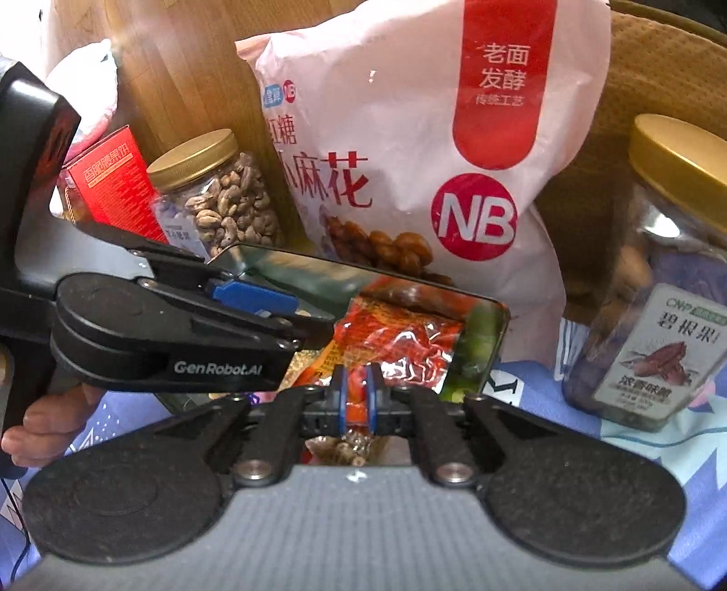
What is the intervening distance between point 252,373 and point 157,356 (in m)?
0.037

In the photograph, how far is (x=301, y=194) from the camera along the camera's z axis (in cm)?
23.1

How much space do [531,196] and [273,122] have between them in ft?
0.565

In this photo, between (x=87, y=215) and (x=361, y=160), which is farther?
(x=87, y=215)

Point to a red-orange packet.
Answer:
[357,412]

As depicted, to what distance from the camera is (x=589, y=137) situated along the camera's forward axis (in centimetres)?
14.8

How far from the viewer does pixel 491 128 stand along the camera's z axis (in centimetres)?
13.3

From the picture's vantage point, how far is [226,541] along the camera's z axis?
0.122 feet

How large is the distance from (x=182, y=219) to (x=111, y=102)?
0.761 feet

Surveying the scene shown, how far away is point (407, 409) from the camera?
0.297ft

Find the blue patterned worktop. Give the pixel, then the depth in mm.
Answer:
(568, 409), 176 mm

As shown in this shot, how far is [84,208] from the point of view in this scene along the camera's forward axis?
315 mm

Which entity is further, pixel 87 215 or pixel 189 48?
pixel 87 215

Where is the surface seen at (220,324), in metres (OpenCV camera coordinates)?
(-0.047, 0.012, 0.112)

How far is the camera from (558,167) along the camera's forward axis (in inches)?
4.99

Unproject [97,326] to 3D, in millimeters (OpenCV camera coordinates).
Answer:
(-66, 9, 69)

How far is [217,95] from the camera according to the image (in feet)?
0.911

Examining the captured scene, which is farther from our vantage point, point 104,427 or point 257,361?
point 104,427

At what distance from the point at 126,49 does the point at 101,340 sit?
0.433m
